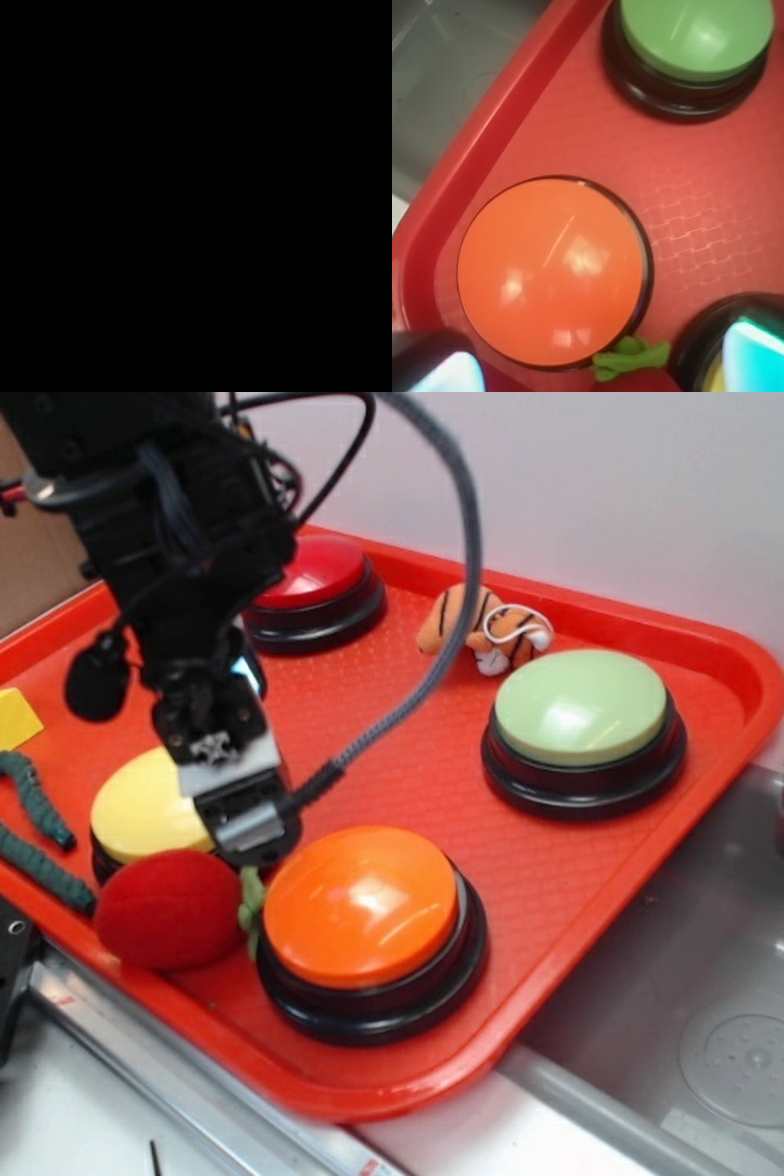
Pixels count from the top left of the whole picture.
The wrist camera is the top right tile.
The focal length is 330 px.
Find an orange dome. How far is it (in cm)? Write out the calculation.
Position in the image: (551, 272)
Opposite edges: (498, 195), (608, 347)
Apparent size = √((608 - 498)² + (347 - 195)²) = 188 px
Actual size ≈ 7.1 cm
Depth = focal length · actual size / apparent size = 330 · 7.1 / 188 = 12.5 cm
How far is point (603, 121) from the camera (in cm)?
16.8
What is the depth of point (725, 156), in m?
0.17
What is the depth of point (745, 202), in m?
0.17
